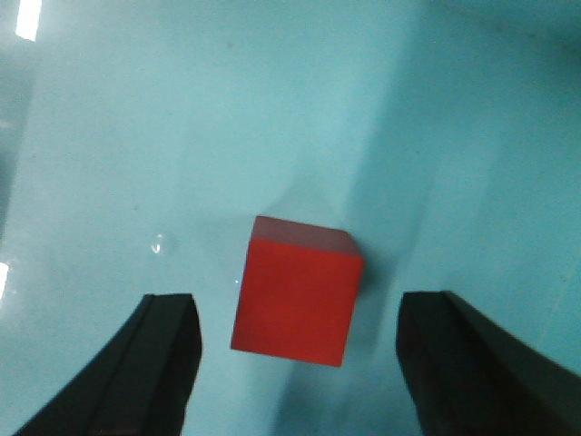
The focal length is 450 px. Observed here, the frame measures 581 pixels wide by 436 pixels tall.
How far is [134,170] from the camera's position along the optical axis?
0.540 ft

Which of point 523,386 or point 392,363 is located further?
point 392,363

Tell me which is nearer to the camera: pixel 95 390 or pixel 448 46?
pixel 95 390

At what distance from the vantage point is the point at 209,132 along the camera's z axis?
0.534 feet

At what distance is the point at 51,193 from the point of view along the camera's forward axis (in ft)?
0.543

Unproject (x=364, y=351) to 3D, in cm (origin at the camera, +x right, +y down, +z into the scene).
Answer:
(2.9, 5.8, 17.8)

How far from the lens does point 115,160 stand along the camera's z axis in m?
0.164

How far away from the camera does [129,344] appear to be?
0.092 m

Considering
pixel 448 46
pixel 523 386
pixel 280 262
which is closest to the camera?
pixel 523 386

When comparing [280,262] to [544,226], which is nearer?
[280,262]

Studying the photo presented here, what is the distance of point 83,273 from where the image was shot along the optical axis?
0.171 meters

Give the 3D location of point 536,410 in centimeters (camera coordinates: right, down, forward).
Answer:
(3.8, 3.2, 7.0)

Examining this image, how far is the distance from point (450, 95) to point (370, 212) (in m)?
0.050

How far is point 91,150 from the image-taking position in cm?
16.3

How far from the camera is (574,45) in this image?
0.158m

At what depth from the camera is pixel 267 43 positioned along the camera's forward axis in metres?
0.158

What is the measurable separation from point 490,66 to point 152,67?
120mm

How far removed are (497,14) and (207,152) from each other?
0.112 meters

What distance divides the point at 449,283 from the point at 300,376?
0.069 m

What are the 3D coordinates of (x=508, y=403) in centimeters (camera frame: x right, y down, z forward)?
(3.7, 3.4, 7.8)

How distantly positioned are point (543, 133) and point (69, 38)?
171 mm

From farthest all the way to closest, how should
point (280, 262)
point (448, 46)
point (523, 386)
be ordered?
point (448, 46) → point (280, 262) → point (523, 386)
